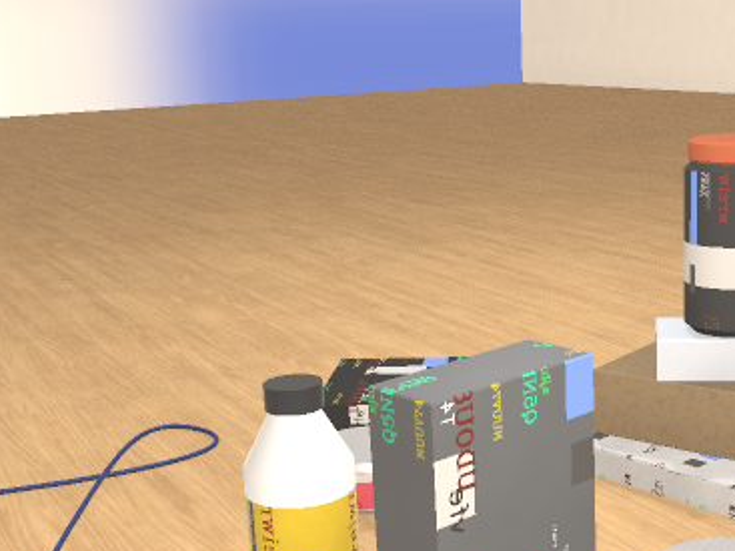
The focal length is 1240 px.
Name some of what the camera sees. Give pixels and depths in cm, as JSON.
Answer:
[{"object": "box", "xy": [723, 353], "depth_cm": 81.8}, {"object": "bottle", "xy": [299, 489], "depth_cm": 61.2}]

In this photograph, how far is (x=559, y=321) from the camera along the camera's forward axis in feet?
4.227

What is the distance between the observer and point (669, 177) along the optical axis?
92.39 inches

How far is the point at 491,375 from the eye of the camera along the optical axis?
463 mm

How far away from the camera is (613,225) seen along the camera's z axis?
1.849m
